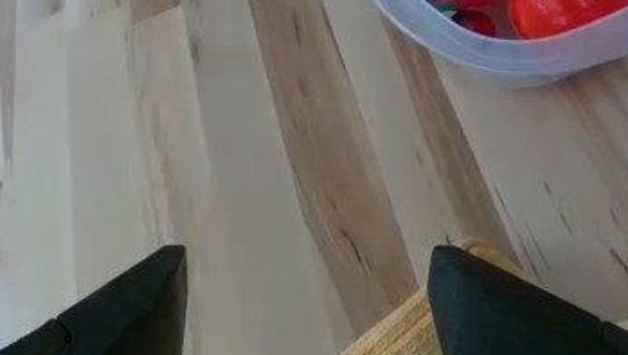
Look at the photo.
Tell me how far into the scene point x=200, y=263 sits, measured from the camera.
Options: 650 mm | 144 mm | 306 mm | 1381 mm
306 mm
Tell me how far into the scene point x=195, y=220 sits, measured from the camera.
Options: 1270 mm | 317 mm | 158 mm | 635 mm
317 mm
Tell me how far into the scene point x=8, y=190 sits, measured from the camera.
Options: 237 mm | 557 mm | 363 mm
363 mm
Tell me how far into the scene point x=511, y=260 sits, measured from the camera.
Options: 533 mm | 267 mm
267 mm
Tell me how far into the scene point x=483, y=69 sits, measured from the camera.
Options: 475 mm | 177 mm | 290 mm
290 mm
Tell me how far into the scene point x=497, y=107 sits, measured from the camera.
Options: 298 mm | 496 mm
298 mm
